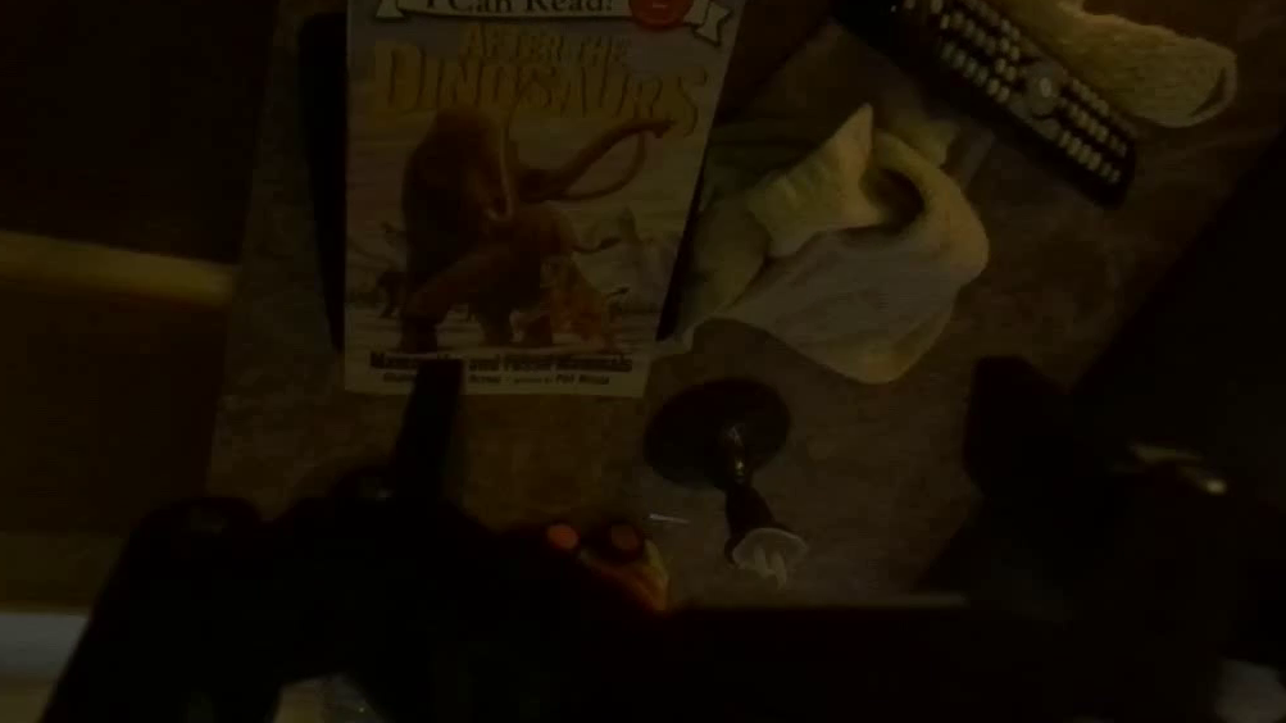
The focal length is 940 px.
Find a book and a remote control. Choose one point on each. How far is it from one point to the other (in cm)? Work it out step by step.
Book: pixel (536, 39), depth ≈ 37.2 cm
Remote control: pixel (907, 7), depth ≈ 39.0 cm
Gap across the image ≈ 15.4 cm
Depth gap = 39.0 - 37.2 = 1.8 cm
Straight-line distance = √(gap across the image² + depth gap²) = √(15.4² + 1.8²) = 15.5 cm
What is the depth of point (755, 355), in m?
0.57
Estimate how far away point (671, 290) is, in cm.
46.2
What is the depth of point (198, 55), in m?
1.02
